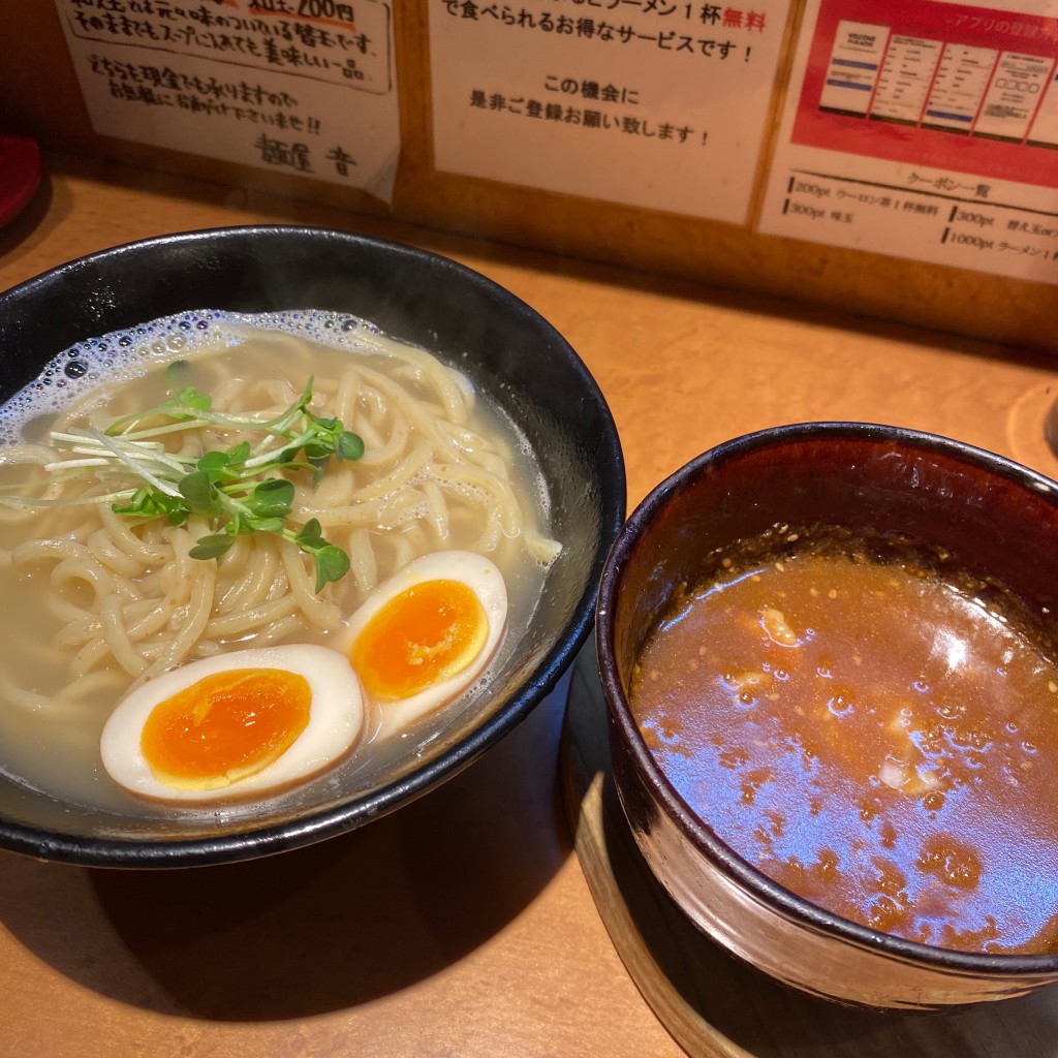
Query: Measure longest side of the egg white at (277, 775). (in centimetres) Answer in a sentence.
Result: Lengthwise, the egg white at (277, 775) comes in at around 5.5 cm.
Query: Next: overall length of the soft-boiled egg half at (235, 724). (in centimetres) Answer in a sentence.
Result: Based on the photo, the length of the soft-boiled egg half at (235, 724) is estimated at 5.4 cm.
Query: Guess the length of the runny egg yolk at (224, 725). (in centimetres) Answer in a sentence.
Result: The span of the runny egg yolk at (224, 725) along its longest direction is 3.6 cm.
